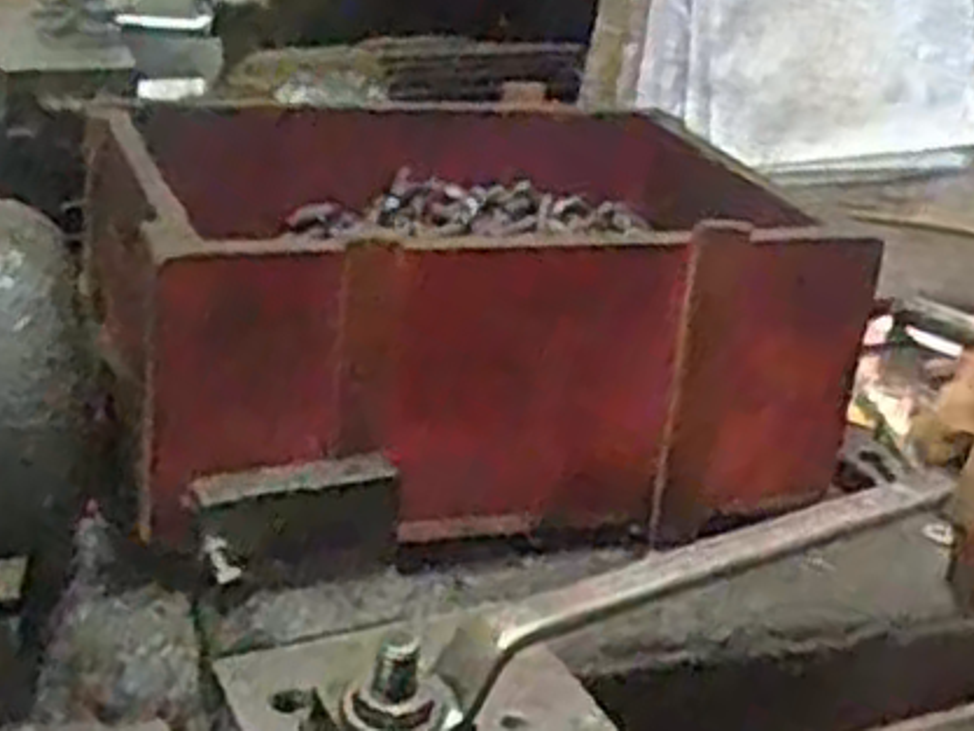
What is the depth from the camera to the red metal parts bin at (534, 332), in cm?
78.8
